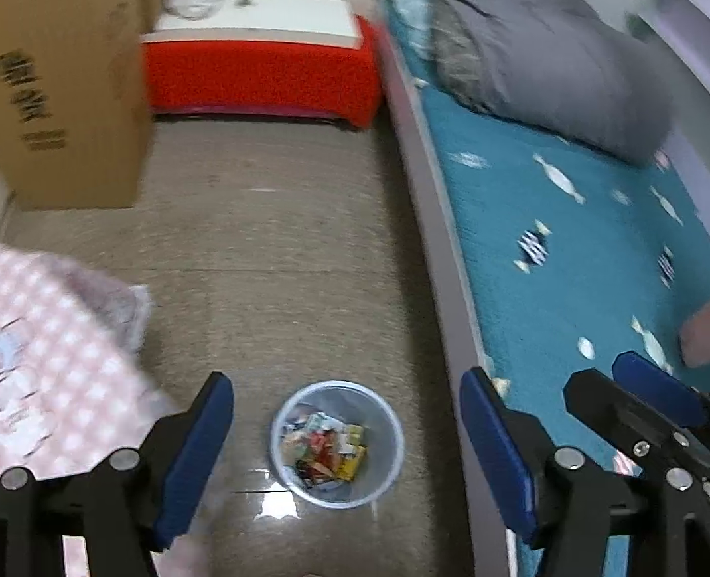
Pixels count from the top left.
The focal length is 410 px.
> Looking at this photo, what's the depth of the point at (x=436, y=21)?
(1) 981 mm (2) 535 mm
1
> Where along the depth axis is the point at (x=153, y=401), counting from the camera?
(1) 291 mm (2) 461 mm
1
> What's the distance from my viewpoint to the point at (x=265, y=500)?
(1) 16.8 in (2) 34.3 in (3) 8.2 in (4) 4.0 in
2
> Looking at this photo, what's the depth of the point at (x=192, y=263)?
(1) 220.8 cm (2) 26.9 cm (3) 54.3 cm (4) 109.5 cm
4
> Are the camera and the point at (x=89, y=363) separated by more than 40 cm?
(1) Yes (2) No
2
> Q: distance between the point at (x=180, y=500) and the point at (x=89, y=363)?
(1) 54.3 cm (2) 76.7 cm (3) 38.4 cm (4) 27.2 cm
4
